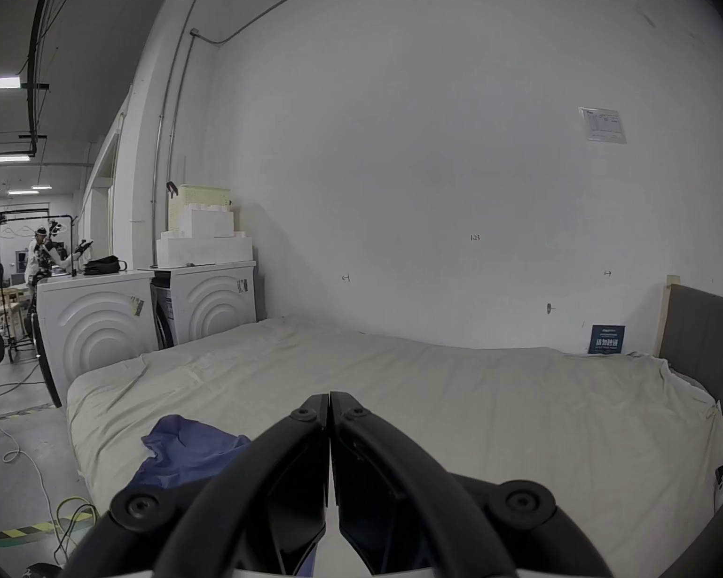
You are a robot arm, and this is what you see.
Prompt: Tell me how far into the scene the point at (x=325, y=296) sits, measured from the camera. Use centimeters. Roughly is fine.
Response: 146 cm

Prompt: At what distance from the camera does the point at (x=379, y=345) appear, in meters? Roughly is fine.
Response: 1.10 m

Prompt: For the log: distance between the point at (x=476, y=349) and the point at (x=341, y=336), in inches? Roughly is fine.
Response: 24 in

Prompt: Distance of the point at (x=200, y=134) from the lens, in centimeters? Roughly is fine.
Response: 182 cm

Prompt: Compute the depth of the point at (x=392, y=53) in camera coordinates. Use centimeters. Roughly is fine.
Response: 106 cm

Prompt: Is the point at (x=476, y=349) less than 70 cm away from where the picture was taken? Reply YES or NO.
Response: NO

